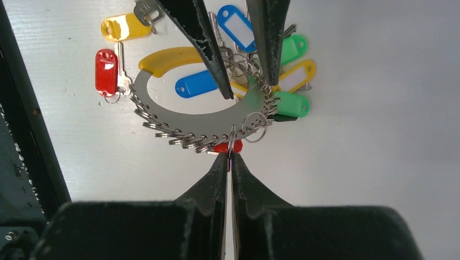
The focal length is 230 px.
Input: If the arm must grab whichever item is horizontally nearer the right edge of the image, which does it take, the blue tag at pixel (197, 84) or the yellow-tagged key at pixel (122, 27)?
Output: The blue tag.
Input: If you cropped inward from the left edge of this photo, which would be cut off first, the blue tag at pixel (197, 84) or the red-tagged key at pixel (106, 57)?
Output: The red-tagged key.
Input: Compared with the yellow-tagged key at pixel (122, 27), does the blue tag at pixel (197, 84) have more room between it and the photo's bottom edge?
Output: No.
